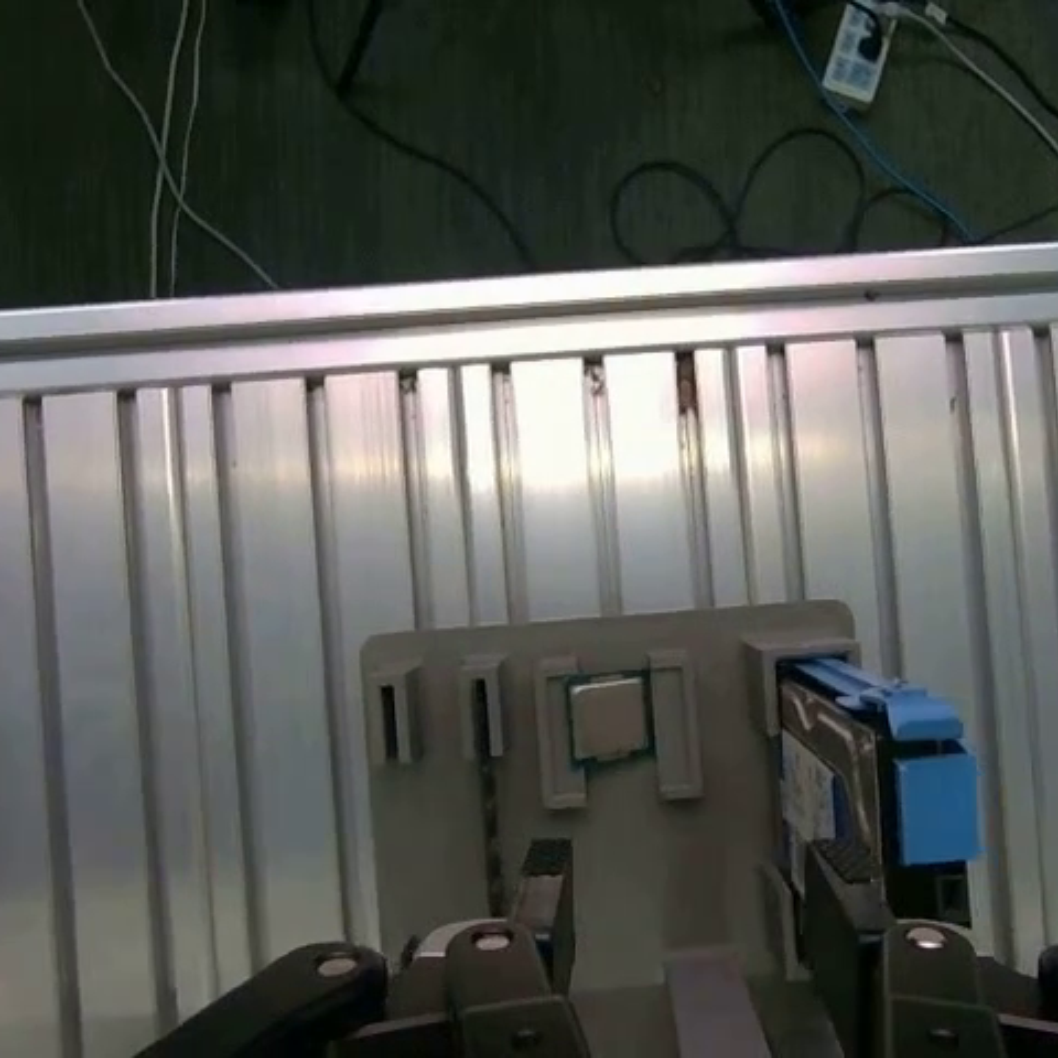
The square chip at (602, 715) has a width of 3.1 cm.
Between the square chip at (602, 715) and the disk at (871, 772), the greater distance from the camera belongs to the square chip.
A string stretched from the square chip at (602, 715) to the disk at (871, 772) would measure 15.1 cm.
